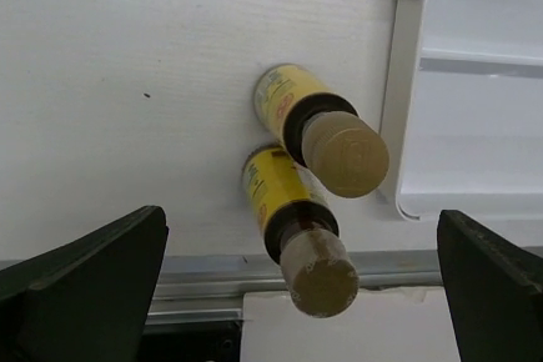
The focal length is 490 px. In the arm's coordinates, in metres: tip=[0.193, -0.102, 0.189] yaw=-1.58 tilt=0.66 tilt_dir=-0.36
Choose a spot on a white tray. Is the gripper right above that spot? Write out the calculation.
White tray: at (532, 106)
Spot straight below the gripper: (238, 118)
Offset right in the picture ≈ 0.213 m
Offset up in the picture ≈ 0.002 m
Picture right, in the arm's axes = (cos(yaw), sin(yaw)) = (cos(-1.58), sin(-1.58)) = (-0.009, -1.000)
Picture up, in the arm's axes = (-sin(yaw), cos(yaw)) = (1.000, -0.009)
Move = offset right × picture right + offset up × picture up = 0.213 × (-0.009, -1.000) + 0.002 × (1.000, -0.009) = (0.000, -0.213) m
Goal = tip + move = (0.193, -0.102) + (0.000, -0.213) = (0.193, -0.315) m
Distance to move = √(0.000² + (-0.213)²) = 0.213 m
Lined up (within 0.02 m)? 0.213 ≥ 0.02, so no
